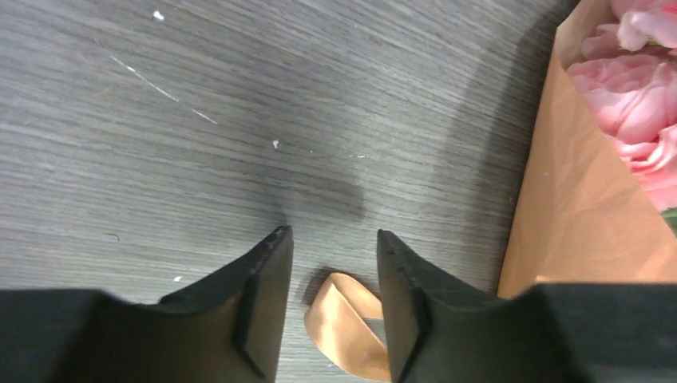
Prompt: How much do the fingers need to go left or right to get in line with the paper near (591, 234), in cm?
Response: right: 10.1 cm

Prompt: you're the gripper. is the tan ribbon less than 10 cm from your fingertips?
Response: yep

